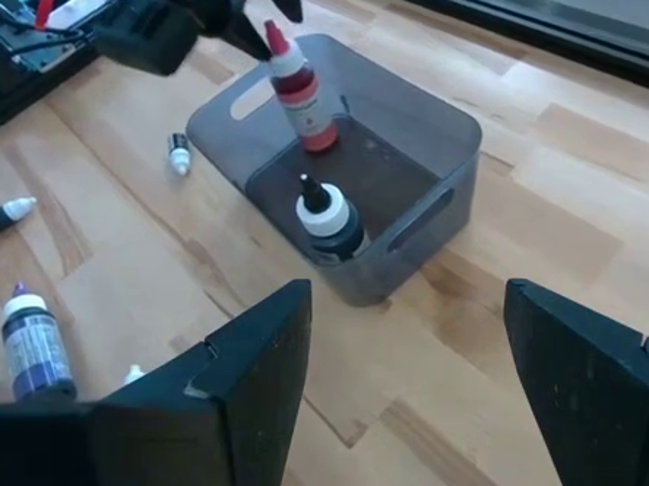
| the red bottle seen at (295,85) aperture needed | 3.2 cm |
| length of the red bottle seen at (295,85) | 11.6 cm |
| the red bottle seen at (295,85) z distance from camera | 36.3 cm |
